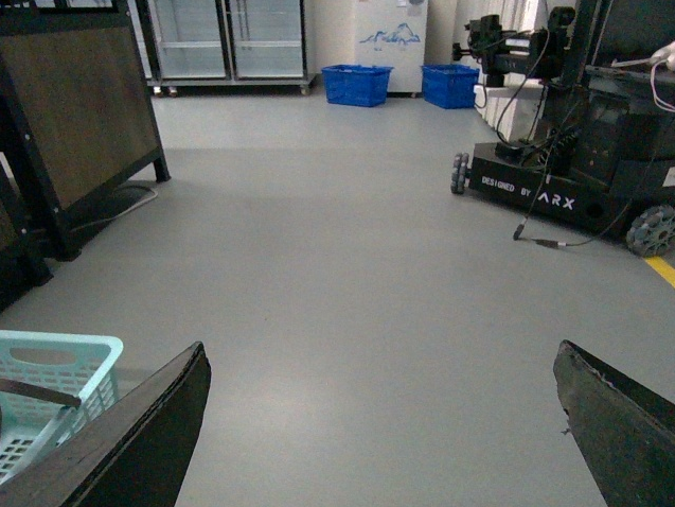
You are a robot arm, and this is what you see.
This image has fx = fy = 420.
the depth at the point at 650,453?
A) 3.3 cm
B) 4.9 cm
C) 7.2 cm
D) 10.6 cm
C)

Distance from the point at 650,453 to the point at 284,439?
A) 38.3 cm
B) 145.7 cm
C) 19.6 cm
D) 74.7 cm
D)

What's the camera's distance to the point at 72,252?
A) 223.8 cm
B) 73.9 cm
C) 42.4 cm
D) 128.6 cm
D)

Depth reading at the point at 608,377?
A) 4.2 cm
B) 8.5 cm
C) 17.6 cm
B)

